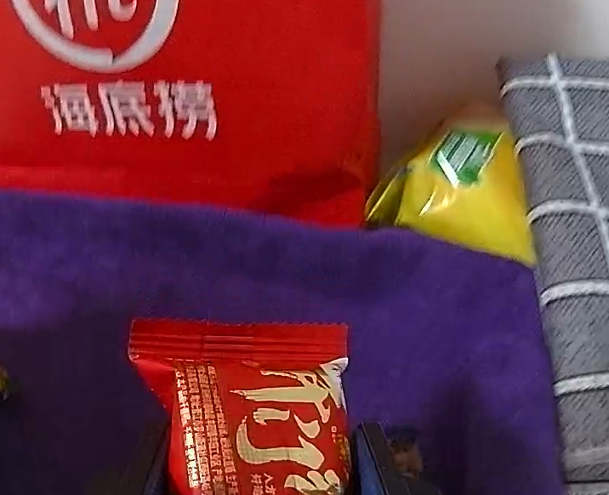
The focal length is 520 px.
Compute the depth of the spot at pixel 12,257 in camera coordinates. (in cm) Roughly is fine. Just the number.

28

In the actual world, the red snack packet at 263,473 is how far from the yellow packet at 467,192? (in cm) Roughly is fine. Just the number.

19

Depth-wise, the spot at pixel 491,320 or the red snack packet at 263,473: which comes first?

red snack packet at 263,473

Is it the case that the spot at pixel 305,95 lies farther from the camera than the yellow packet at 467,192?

Nope.

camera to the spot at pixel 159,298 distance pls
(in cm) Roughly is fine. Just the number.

26

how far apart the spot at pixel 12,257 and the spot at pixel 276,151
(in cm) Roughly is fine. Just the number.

18

